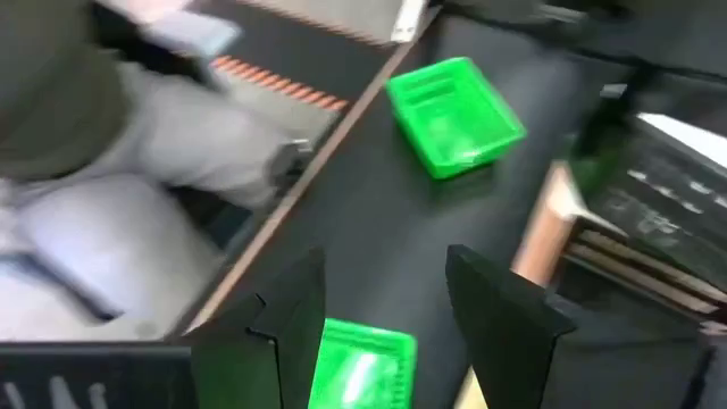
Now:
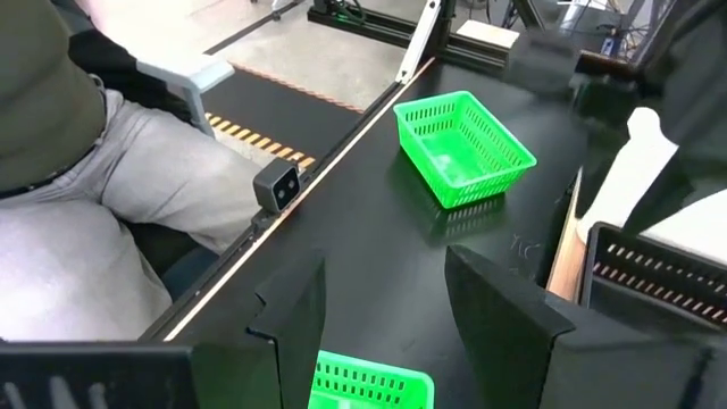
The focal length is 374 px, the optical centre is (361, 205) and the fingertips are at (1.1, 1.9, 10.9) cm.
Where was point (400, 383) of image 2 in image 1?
[392, 341]
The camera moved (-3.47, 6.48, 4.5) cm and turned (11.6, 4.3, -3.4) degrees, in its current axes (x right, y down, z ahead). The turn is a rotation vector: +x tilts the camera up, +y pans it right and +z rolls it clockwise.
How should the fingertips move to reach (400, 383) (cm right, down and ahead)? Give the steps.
Match in image 1: (392, 341)
Lens distortion: small
Without the rotation = (392, 341) rotated by (-11.6, -4.3, 3.4) degrees = (354, 435)
Parallax in y = 435 − 383 = 52 px
Pixels from centre = 435 − 205 = 230 px
Depth = (focal length × move down − pixels from centre × move ahead) ÷ parallax = (374 × 6.48 − 230 × 4.5) ÷ 52 = (2423.52 − 1035) ÷ 52 = 1388.52 ÷ 52 = 26.7 cm
Right of the camera = (x − centre x) × depth ÷ focal length = (400 − 361) × 26.7 ÷ 374 = 2.8 cm
Down from the camera = (y − centre y) × depth ÷ focal length = (383 − 205) × 26.7 ÷ 374 = 12.7 cm
Offset = (right, down, depth) − fingertips = (2.8, 12.7, 26.7) − (1.1, 1.9, 10.9) = (1.7, 10.8, 15.8) cm
Between the fingers? no
